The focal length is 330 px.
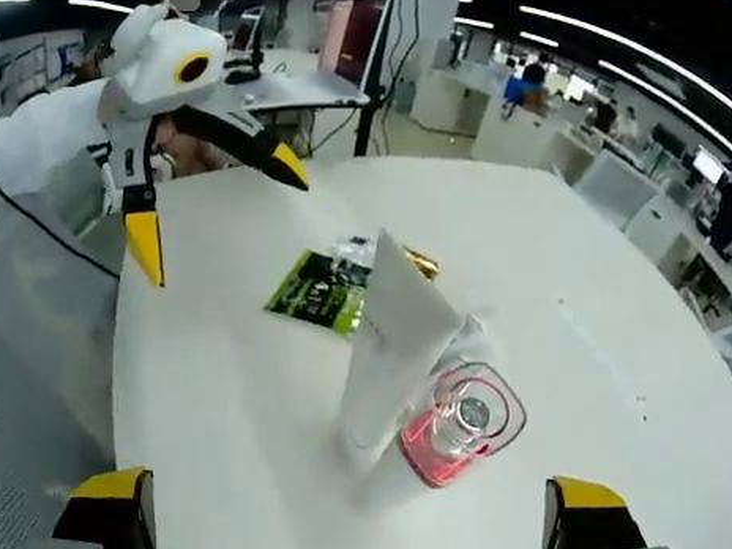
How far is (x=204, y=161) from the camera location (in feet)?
5.38

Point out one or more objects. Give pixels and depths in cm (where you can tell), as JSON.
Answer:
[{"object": "sachet", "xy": [324, 287], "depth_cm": 38.5}, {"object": "clear bottle", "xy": [463, 423]}, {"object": "white sleeve", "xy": [2, 130]}]

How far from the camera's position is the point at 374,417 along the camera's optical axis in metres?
0.20

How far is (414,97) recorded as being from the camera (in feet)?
12.43

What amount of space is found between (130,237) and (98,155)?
55.69 inches

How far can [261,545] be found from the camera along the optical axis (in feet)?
0.58

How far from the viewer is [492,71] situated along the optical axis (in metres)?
2.80

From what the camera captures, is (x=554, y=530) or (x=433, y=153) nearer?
(x=554, y=530)

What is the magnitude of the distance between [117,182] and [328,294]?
0.26m

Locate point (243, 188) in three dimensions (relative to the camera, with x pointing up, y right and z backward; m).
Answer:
(0.156, -0.210, -0.544)

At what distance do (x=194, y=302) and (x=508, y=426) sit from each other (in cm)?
33.9

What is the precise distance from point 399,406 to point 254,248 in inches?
12.46

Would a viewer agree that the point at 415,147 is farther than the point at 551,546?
Yes

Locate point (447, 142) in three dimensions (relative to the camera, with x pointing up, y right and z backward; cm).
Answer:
(152.6, 92.2, -353.3)

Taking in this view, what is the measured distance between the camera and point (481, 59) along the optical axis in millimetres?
4094

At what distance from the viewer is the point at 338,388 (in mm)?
293

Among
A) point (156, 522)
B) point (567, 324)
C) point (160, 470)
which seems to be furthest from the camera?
point (567, 324)

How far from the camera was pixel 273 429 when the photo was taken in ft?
0.83
